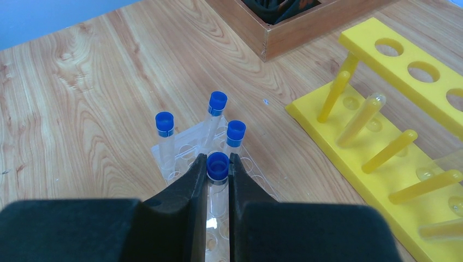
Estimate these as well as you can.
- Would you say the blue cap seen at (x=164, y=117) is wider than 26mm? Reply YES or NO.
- NO
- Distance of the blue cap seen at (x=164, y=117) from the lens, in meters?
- approximately 0.165m
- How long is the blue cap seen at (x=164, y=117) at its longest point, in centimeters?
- approximately 1.8cm
